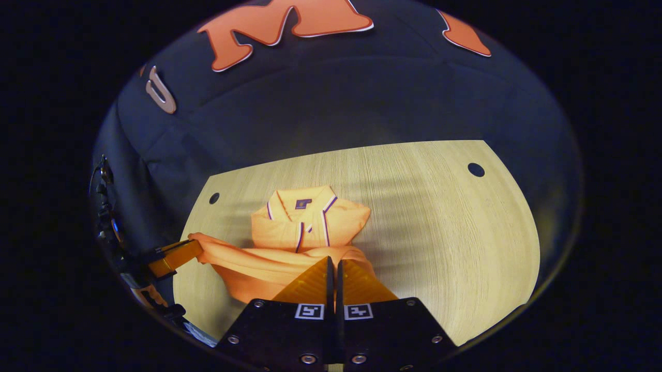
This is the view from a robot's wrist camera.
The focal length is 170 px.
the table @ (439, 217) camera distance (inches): 12
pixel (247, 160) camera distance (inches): 21
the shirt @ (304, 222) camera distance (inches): 14
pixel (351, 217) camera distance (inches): 13
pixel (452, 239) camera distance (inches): 10
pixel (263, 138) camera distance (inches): 18
